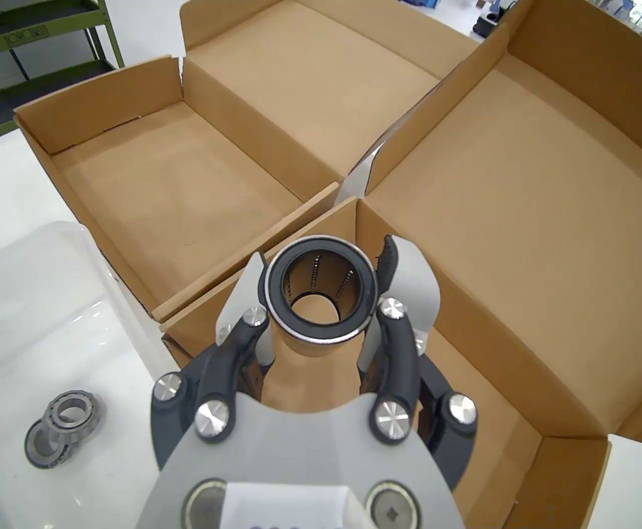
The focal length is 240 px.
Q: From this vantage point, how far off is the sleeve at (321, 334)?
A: 9.3 cm.
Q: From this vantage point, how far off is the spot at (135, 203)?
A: 27.3 cm.
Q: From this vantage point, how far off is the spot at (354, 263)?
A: 10.6 cm.
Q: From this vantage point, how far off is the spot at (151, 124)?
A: 33.4 cm.
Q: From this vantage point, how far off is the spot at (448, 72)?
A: 29.0 cm.
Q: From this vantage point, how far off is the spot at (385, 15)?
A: 30.5 cm.
